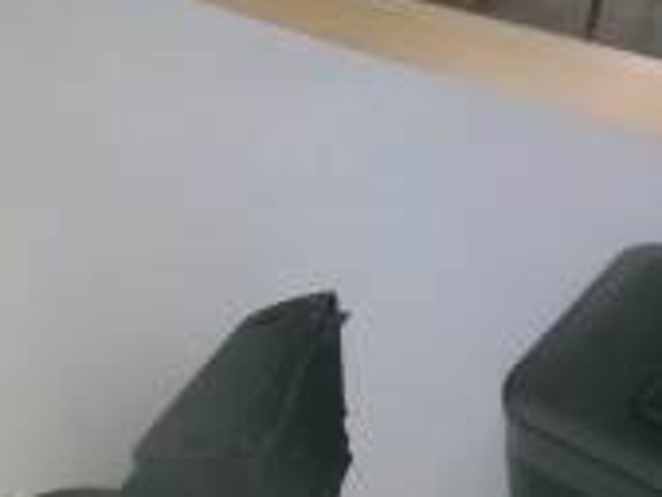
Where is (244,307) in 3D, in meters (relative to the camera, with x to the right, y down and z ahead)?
(-0.025, 0.018, 0.272)

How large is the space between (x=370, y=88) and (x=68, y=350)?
170mm

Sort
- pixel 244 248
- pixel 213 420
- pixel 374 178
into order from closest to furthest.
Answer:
pixel 213 420 → pixel 244 248 → pixel 374 178

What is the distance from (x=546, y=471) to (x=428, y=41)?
1.111 ft

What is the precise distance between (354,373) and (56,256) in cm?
12.3

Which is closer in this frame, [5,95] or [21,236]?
[21,236]

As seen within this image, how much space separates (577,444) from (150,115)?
28.2cm

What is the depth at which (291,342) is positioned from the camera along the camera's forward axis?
0.10 meters

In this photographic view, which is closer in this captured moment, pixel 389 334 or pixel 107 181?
pixel 389 334

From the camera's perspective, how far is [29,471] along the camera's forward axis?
9.25 inches

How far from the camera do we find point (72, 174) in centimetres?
35.2

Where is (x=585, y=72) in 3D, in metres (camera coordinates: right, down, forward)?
(0.122, -0.085, 0.400)

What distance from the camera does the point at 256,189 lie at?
324 millimetres

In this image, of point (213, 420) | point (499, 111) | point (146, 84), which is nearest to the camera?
point (213, 420)

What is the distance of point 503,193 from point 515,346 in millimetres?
77

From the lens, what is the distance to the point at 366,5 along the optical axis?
49.7cm

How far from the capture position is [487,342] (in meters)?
0.24

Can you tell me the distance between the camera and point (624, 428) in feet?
0.45

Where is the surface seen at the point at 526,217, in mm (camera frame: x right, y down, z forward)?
(66, -11, 283)

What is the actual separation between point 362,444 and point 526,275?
3.10 inches

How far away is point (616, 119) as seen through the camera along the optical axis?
0.36 m

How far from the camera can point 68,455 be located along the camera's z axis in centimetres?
23.6

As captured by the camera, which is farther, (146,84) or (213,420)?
(146,84)
